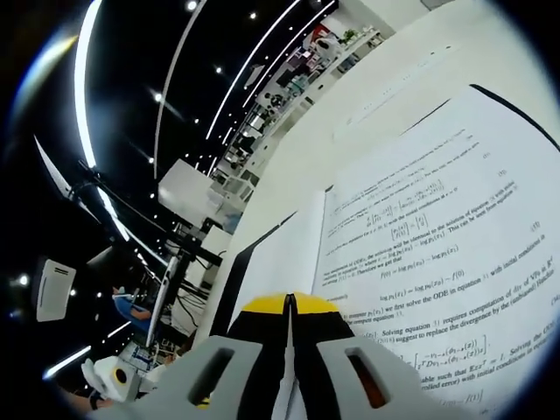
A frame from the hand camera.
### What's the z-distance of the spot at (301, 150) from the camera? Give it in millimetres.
roughly 461 millimetres

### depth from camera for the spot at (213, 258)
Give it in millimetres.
roughly 576 millimetres

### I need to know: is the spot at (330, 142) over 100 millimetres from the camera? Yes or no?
yes

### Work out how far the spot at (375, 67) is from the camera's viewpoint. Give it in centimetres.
roughly 33.7 centimetres

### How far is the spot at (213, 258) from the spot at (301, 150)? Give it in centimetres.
roughly 43.8 centimetres

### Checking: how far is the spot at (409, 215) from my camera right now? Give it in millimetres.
roughly 98 millimetres

